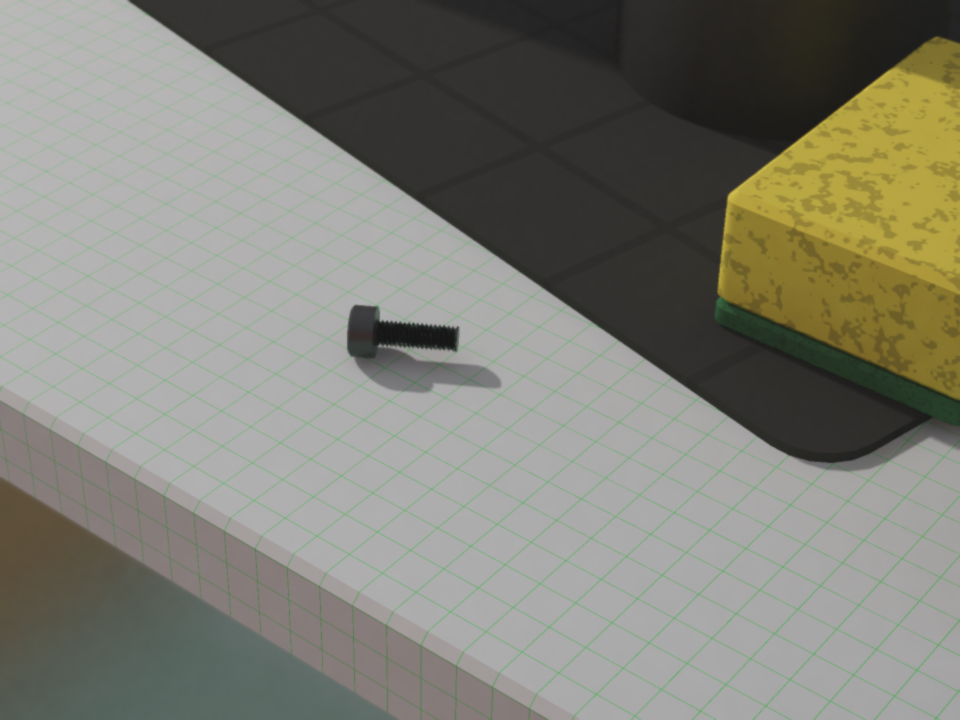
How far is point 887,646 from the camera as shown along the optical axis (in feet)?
1.22

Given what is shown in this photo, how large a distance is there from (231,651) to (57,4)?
2.439ft

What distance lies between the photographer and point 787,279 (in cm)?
42.7

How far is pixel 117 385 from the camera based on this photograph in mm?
429

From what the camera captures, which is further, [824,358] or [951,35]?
[951,35]

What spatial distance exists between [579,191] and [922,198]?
9.5 centimetres

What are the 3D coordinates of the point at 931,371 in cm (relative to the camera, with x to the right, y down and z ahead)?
(9.3, 0.2, 41.4)

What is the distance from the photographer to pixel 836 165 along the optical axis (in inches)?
17.16

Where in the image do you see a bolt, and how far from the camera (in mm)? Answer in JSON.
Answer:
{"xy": [394, 334], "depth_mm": 434}

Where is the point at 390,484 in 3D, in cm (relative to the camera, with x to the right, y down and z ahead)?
(-1.8, 2.5, 40.5)

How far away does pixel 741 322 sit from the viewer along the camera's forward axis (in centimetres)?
44.1

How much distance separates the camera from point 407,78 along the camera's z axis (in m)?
0.53

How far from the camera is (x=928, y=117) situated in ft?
1.49

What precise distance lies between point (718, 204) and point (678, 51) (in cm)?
4.7

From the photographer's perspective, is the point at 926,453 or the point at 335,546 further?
the point at 926,453

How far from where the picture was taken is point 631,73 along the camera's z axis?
53.1cm

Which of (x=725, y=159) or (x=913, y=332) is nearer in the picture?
(x=913, y=332)

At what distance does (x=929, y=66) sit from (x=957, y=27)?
3.86 inches
